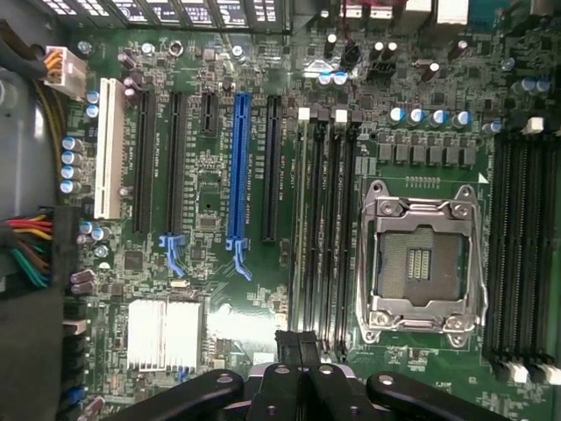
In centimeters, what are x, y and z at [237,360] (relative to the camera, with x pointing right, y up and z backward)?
(-2.7, -9.4, -22.1)

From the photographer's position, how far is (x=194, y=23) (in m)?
0.214

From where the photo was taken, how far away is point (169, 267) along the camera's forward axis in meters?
0.222

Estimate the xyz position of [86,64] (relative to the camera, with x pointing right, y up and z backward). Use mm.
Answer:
(-126, 98, -222)

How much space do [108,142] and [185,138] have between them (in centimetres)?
4.6

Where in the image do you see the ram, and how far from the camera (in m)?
[300,219], 0.219 m

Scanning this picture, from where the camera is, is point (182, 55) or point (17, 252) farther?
point (182, 55)

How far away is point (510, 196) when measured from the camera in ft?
0.707

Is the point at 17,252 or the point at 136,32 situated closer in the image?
the point at 17,252

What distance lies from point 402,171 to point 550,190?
0.093 meters

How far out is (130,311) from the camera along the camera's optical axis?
8.44 inches

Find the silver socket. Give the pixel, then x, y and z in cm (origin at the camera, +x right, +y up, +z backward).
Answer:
(423, 261), at (9.1, -3.0, -21.6)

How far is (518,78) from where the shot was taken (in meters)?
0.216

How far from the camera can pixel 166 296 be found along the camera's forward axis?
223 mm

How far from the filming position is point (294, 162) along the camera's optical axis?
0.220m

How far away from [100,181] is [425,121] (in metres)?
0.206

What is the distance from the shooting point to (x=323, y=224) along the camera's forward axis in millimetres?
218

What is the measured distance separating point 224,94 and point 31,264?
15.1cm

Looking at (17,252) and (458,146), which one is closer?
(17,252)
